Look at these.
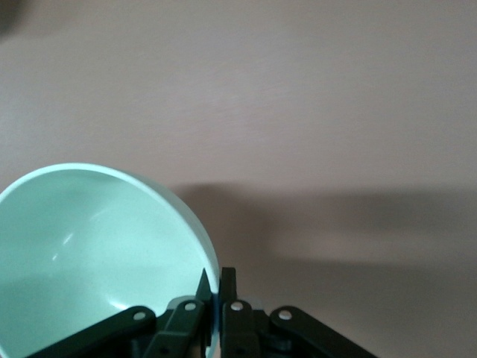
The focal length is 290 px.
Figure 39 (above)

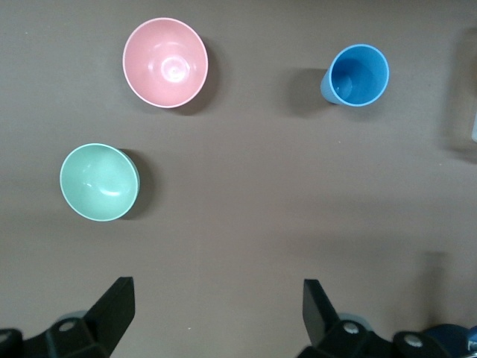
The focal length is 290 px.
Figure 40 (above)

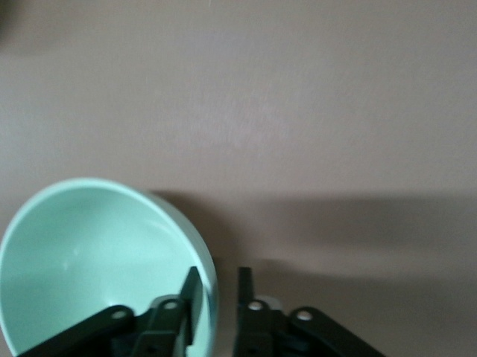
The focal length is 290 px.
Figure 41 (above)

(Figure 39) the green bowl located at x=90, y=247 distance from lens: 184 mm
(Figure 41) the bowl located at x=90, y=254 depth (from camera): 208 mm
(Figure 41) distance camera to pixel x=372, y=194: 174 mm
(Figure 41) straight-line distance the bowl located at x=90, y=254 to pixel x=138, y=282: 41 mm
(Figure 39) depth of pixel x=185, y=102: 243 mm
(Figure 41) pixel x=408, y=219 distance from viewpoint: 171 mm
